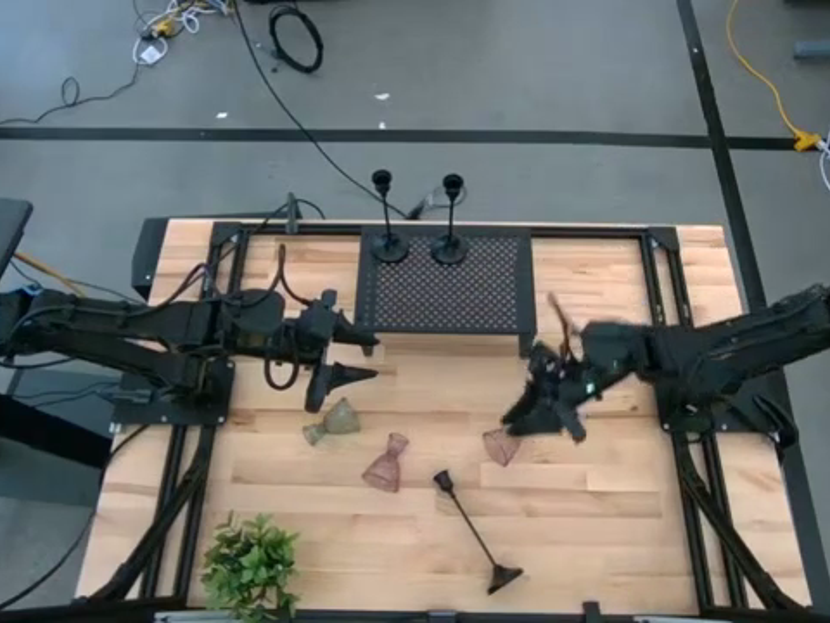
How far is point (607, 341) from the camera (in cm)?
71.3
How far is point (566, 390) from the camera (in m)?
0.782
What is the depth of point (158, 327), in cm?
72.1
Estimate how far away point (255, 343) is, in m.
0.723
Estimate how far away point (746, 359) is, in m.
0.846
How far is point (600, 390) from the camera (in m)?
0.786
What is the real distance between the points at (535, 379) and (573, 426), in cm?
13.4
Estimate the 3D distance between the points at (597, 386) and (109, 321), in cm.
66.0
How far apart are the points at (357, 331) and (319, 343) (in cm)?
9.3
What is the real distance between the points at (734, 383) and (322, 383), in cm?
64.3
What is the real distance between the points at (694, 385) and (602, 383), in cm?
23.3
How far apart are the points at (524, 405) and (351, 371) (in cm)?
26.5
